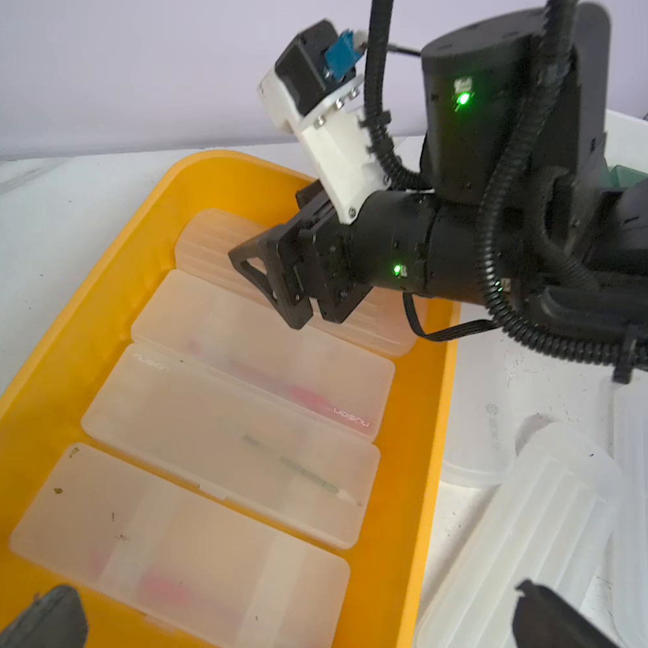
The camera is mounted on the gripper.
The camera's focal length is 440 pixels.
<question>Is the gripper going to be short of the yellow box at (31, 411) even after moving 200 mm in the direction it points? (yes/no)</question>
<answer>no</answer>
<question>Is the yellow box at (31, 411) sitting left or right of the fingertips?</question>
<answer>left</answer>
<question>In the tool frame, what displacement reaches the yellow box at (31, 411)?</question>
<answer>left by 163 mm, down by 53 mm, forward by 157 mm</answer>
